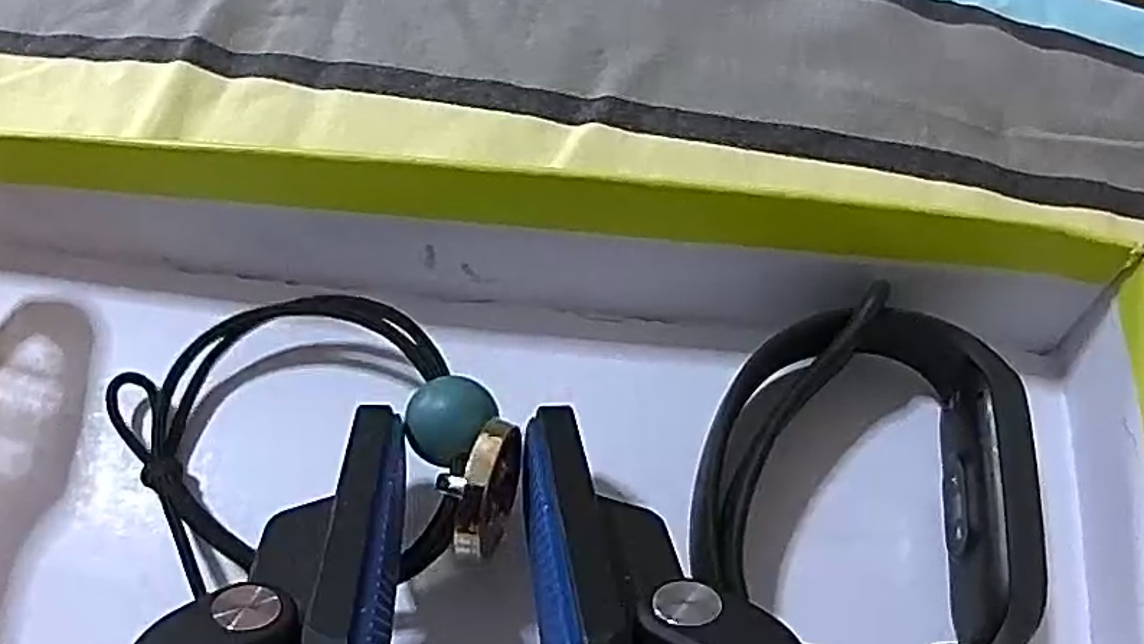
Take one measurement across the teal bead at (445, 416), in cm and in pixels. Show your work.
Physical size ~ 1.3 cm
Opposite edges: (419, 454), (472, 380)
Size in the image = sqrt((472 - 419)**2 + (454 - 380)**2) = 91 px
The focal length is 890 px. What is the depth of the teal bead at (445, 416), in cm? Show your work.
Depth = focal length * physical size / size in the image = 890 * 1.3 / 91 = 12.7 cm
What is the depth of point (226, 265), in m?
0.15
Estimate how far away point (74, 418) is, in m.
0.14
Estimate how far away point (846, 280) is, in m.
0.13
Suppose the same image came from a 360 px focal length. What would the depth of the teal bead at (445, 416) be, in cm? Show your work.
Depth = focal length * physical size / size in the image = 360 * 1.3 / 91 = 5.1 cm
